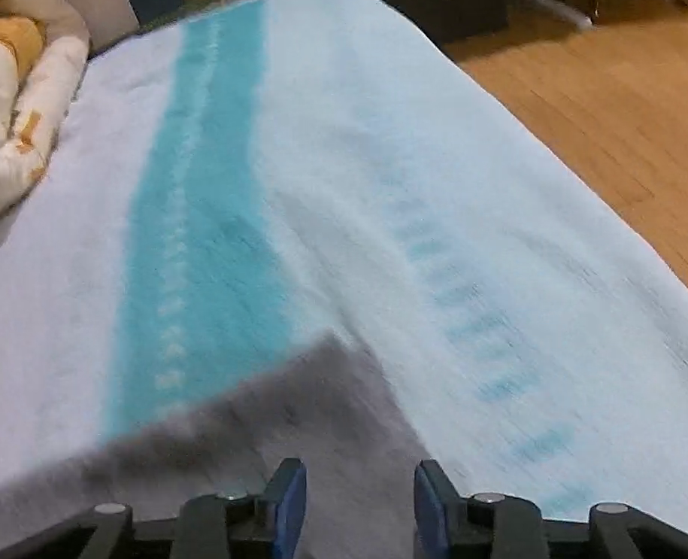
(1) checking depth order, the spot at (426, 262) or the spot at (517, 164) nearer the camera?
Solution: the spot at (426, 262)
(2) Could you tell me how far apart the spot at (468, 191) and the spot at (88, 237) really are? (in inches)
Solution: 10.9 in
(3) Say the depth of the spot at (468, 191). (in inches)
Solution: 11.7 in
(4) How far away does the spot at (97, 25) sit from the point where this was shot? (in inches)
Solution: 29.5 in
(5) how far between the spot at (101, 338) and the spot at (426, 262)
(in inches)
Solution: 7.3 in
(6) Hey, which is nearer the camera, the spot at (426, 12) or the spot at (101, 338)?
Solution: the spot at (101, 338)
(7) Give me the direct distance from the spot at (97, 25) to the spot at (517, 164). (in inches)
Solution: 28.8 in
